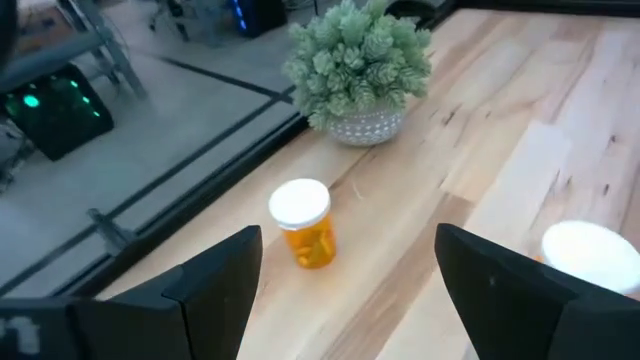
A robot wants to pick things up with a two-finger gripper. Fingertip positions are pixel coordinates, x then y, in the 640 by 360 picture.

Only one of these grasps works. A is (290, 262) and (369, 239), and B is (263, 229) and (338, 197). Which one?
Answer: B

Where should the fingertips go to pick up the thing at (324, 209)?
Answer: [[267, 237], [345, 210]]

